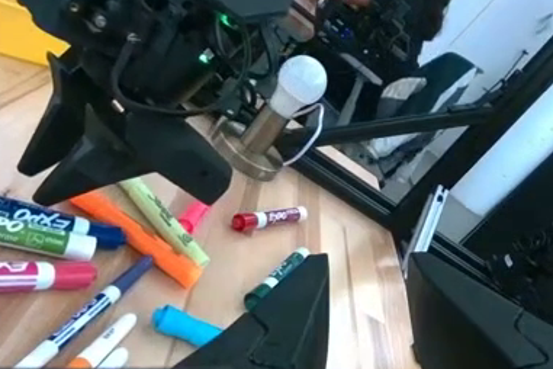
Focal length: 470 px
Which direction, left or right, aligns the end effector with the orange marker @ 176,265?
left
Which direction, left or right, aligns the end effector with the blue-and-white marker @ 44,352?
left
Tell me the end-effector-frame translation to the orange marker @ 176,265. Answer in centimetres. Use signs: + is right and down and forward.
-13.0, 12.1, 22.8
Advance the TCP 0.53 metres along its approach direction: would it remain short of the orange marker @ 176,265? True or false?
false
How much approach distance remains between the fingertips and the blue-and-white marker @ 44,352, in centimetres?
11.4
